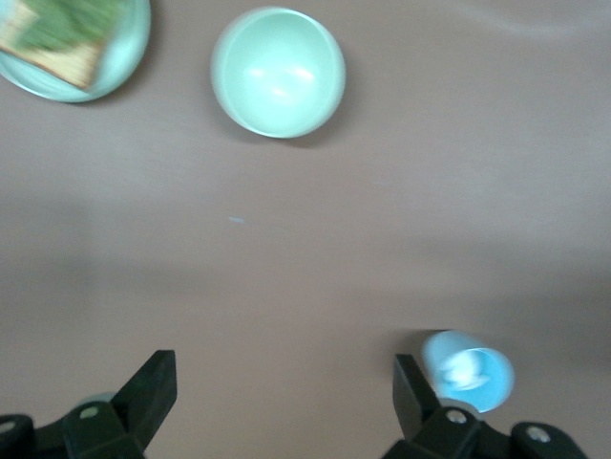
What's the distance from my viewpoint to pixel (238, 66)? Measure in centimeters. Digits only. 42.0
what depth is pixel (487, 279) at
Measure in centimeters. Digits only. 47.3
Need depth of pixel (386, 330) from the camera. Measure in centimeters. Digits only. 48.2
How far into the scene is pixel (287, 289), counting from the camera? Measure in centimeters. Digits only. 47.8
Check: pixel (118, 277) nearer than 110 centimetres to camera? yes
What depth does the camera see pixel (530, 188) at? Measure in centimeters. Digits only. 46.0
